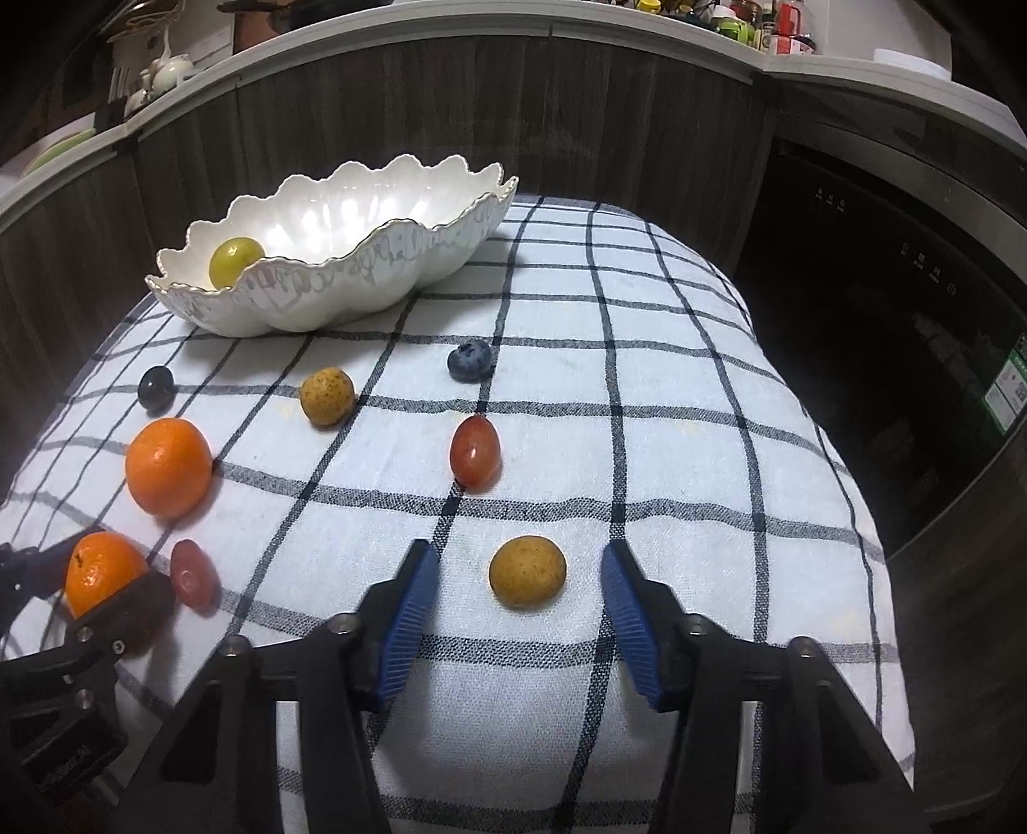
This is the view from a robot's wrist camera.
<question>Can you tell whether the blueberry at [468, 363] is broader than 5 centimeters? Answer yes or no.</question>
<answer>no</answer>
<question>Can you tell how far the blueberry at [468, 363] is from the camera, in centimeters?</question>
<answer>Looks like 18.1 centimeters.</answer>
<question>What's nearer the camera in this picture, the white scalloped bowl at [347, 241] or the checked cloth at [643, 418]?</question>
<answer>Going with the checked cloth.</answer>
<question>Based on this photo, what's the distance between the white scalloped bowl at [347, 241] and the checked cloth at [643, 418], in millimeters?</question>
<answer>309 millimeters or so.</answer>
